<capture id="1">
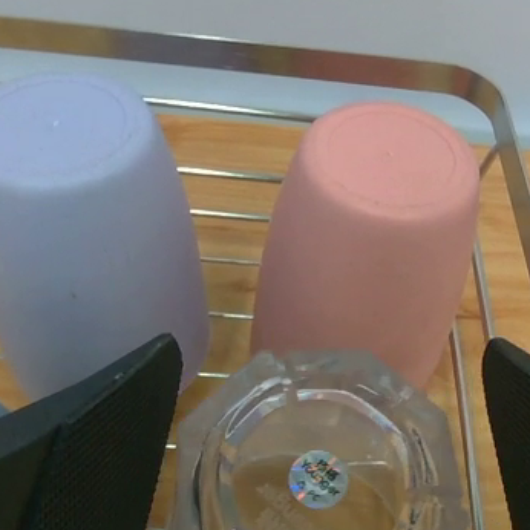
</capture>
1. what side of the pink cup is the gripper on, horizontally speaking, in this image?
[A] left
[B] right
[A]
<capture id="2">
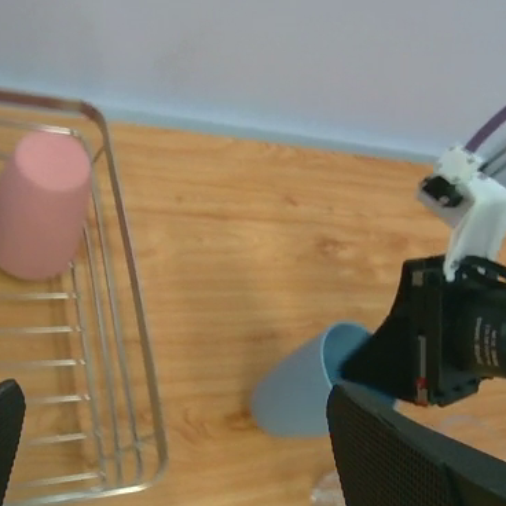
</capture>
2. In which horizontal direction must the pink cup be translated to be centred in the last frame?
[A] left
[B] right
[B]
